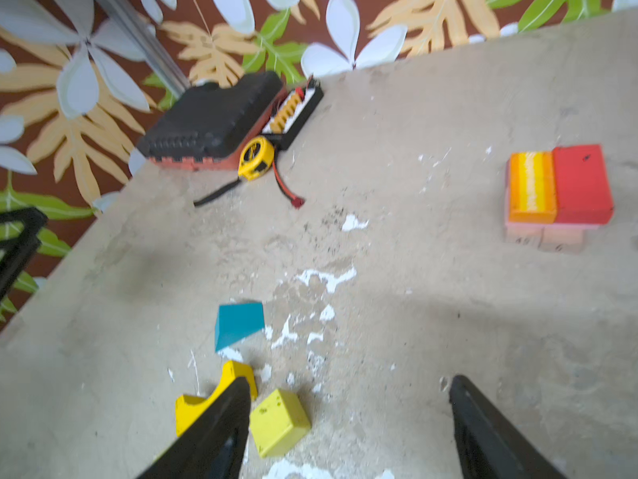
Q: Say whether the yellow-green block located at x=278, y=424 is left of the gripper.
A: yes
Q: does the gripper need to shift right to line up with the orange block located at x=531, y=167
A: yes
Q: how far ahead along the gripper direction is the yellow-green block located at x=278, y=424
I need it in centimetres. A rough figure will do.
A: 5 cm
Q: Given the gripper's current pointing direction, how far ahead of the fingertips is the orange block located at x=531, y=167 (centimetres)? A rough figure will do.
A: 15 cm
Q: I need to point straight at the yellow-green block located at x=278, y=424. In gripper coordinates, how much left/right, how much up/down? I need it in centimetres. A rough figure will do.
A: left by 5 cm, down by 11 cm
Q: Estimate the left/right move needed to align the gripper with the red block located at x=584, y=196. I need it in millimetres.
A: right by 163 mm
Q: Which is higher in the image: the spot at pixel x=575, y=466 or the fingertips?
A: the fingertips
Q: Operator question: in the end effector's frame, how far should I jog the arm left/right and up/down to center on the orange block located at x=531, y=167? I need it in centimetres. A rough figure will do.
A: right by 15 cm, up by 4 cm
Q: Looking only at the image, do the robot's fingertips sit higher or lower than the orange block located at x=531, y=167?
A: lower
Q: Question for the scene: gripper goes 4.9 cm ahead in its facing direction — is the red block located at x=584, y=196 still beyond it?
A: yes
